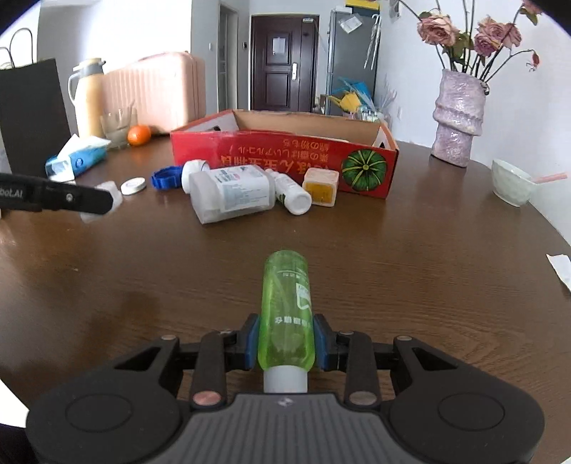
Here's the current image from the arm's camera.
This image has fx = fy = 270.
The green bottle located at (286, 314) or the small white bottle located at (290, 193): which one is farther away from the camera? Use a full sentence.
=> Checking the green bottle located at (286, 314) against the small white bottle located at (290, 193), the farther from the camera turns out to be the small white bottle.
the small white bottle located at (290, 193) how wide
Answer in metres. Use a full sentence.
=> The real width of the small white bottle located at (290, 193) is roughly 0.029 m.
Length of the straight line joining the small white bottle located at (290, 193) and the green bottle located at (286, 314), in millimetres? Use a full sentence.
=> Measured in 3D, the distance from the small white bottle located at (290, 193) to the green bottle located at (286, 314) is 183 mm.
